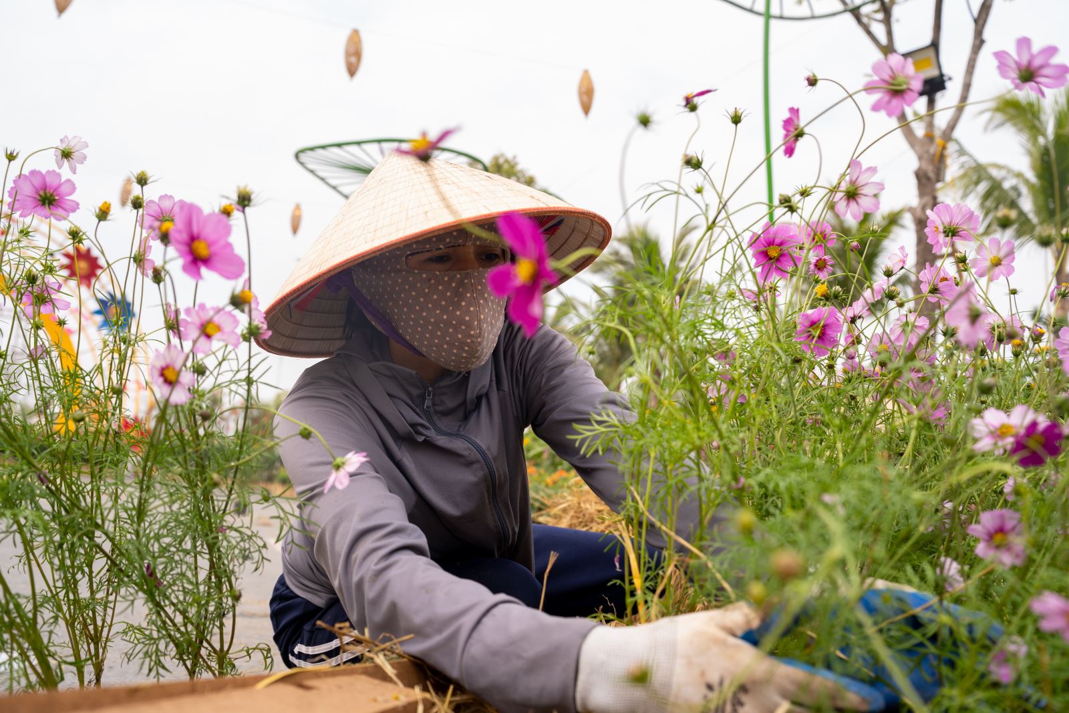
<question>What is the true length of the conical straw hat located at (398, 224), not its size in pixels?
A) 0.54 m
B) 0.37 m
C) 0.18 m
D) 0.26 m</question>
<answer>B</answer>
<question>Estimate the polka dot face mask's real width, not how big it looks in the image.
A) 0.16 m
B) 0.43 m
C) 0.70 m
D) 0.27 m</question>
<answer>A</answer>
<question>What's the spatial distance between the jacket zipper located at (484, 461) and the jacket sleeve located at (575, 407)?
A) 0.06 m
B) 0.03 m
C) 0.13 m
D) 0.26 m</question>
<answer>C</answer>
